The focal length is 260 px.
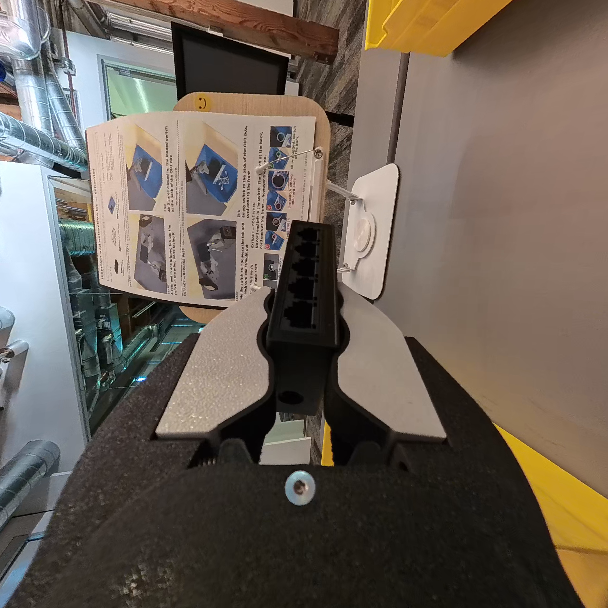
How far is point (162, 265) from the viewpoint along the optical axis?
1.423 ft

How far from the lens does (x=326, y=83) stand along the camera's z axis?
273.1 cm

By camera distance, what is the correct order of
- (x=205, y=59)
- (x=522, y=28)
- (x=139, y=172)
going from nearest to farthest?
(x=522, y=28) → (x=139, y=172) → (x=205, y=59)

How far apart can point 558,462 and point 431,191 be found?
31.2 cm

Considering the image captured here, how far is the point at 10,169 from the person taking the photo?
2.02 m

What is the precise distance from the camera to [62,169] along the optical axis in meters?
2.75

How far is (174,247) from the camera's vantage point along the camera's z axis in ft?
1.38

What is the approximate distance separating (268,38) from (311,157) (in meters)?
2.91

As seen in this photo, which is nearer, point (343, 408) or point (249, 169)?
point (343, 408)

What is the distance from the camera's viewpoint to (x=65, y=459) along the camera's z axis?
2650mm

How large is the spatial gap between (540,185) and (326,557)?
30.7cm

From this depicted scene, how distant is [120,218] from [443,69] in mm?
530

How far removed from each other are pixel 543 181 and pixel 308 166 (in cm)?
26.1

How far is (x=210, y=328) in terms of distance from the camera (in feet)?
0.31

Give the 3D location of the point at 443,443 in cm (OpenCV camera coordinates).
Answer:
(3.3, 3.3, 6.1)

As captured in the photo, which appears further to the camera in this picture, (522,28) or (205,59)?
(205,59)

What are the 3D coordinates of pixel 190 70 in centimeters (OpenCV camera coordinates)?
(-32.0, -65.6, 73.2)

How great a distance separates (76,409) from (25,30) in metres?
3.21

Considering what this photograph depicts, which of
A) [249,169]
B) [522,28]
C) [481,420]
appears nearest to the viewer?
[481,420]

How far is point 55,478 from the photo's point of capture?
2.54 metres

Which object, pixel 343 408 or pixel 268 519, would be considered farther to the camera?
pixel 343 408

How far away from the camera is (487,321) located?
0.884 ft

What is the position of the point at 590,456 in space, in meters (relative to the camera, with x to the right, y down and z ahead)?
(0.211, 0.112, 0.192)
